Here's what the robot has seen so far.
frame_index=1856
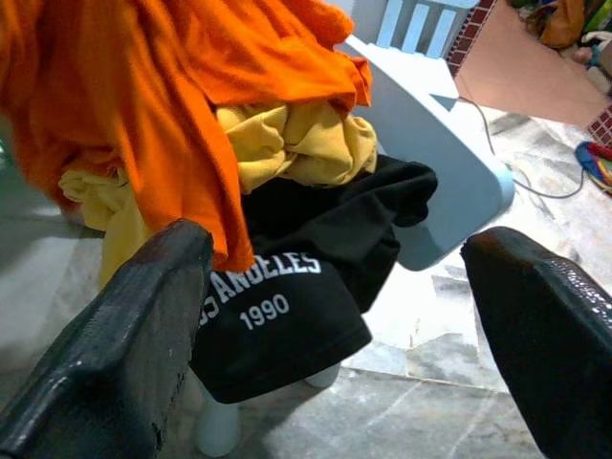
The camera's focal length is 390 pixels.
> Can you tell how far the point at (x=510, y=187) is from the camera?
approximately 0.408 m
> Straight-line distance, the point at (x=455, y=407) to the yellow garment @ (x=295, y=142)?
approximately 0.839 m
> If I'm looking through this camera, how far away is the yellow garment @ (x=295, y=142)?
approximately 0.327 m
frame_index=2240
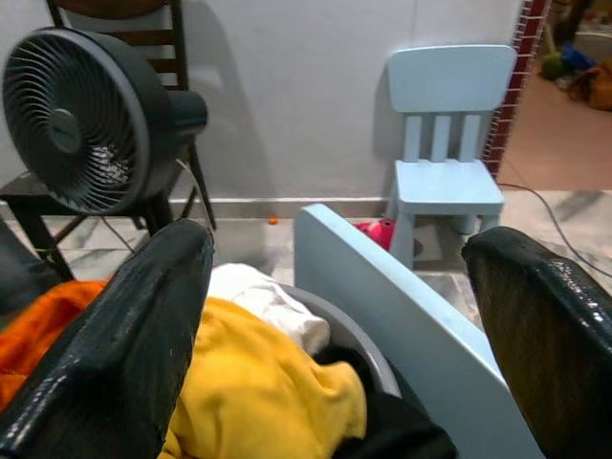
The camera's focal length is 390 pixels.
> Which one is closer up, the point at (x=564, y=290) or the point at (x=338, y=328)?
the point at (x=564, y=290)
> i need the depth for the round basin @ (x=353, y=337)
approximately 0.407 m
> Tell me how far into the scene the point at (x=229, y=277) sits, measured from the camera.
approximately 0.422 m
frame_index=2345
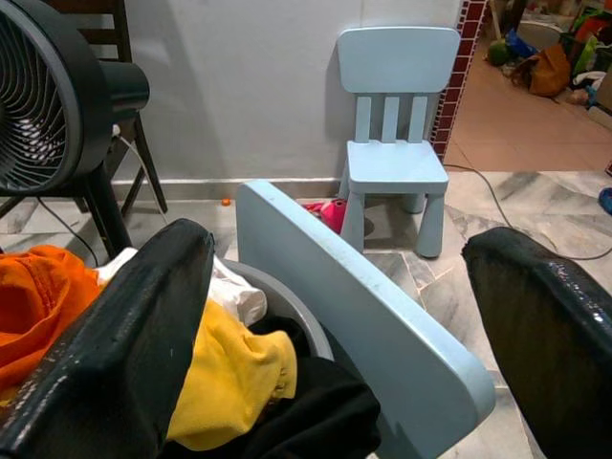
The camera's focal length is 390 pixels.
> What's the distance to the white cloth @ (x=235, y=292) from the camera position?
approximately 0.377 m
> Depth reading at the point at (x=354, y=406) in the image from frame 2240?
approximately 0.290 m
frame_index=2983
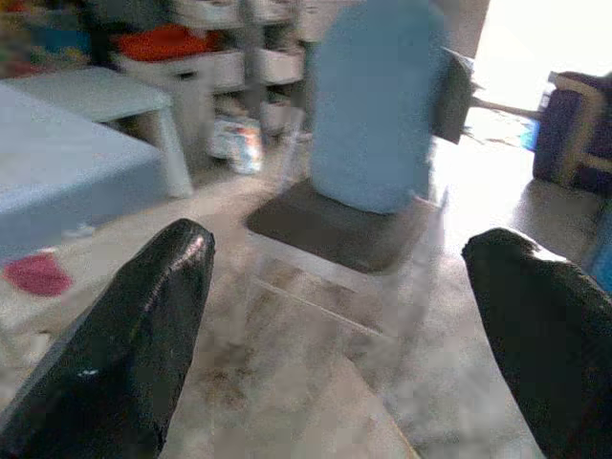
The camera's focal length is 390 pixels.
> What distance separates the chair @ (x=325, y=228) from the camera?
approximately 0.864 m
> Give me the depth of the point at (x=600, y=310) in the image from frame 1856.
approximately 0.063 m
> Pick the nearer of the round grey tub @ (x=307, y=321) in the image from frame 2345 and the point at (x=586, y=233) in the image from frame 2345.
the round grey tub @ (x=307, y=321) in the image from frame 2345
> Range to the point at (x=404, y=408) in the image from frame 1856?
approximately 0.876 m
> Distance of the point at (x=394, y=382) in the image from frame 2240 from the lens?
approximately 0.368 m
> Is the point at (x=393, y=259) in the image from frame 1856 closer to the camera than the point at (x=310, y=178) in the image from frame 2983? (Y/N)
Y
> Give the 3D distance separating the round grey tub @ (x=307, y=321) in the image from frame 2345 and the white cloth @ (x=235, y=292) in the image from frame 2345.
approximately 0.083 m
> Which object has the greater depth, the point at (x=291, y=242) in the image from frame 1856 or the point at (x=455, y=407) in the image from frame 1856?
the point at (x=455, y=407) in the image from frame 1856
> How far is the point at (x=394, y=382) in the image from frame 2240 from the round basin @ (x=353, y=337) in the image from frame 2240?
approximately 0.061 m
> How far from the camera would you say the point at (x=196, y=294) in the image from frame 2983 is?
approximately 0.089 m
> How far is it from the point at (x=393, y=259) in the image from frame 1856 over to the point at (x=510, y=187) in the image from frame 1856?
approximately 0.151 m
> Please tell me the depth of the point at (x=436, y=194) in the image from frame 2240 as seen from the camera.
approximately 1.145 m
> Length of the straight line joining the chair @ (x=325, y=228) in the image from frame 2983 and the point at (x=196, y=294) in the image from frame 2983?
approximately 0.778 m
